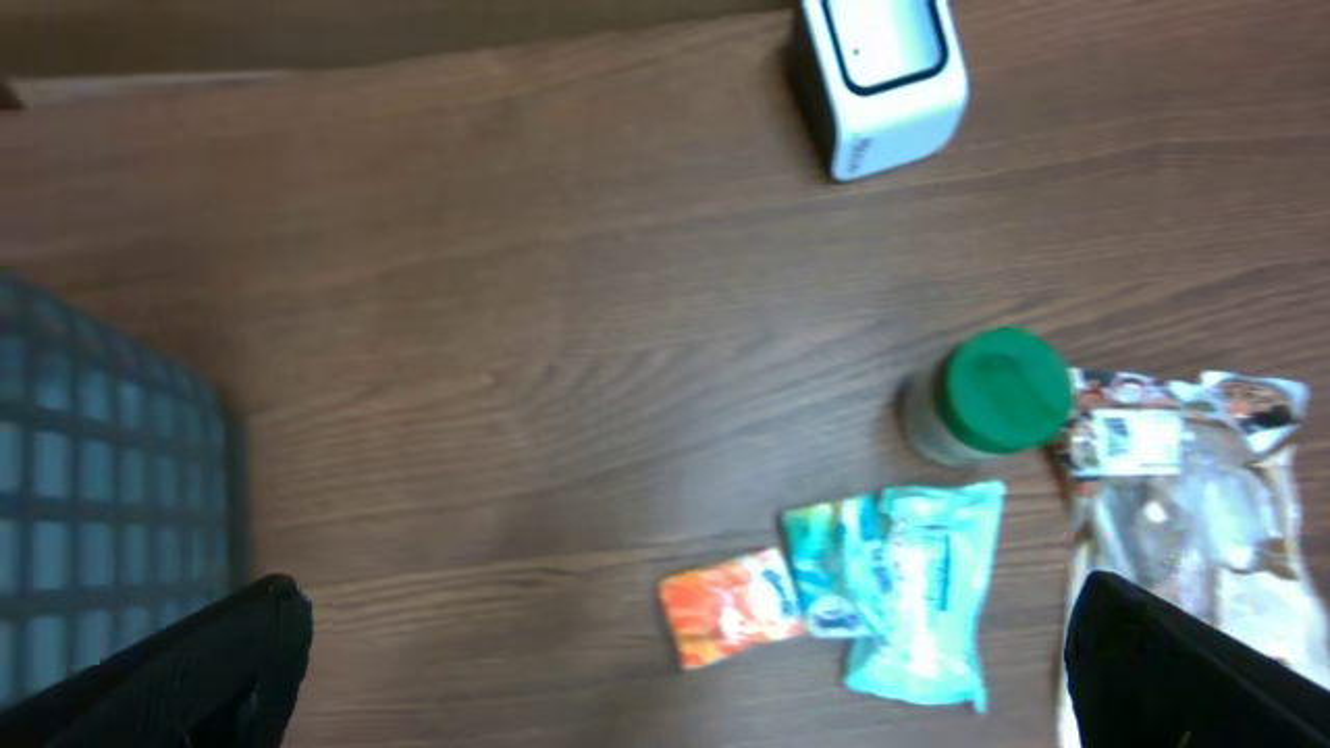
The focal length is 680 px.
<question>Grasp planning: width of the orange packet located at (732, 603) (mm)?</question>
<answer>48 mm.</answer>
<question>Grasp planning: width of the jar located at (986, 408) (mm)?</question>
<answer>64 mm.</answer>
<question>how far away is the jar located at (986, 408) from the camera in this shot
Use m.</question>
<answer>0.349 m.</answer>
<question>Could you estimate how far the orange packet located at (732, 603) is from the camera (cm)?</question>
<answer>38.0 cm.</answer>
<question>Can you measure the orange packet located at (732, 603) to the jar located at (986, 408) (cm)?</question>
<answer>17.3 cm.</answer>
